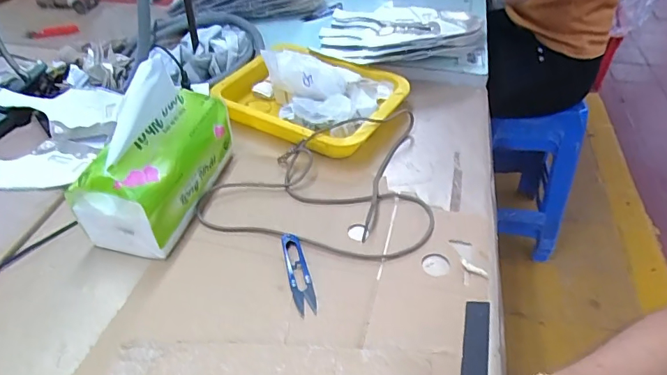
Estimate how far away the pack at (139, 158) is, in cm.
53.2
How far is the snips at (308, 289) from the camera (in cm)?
49.7
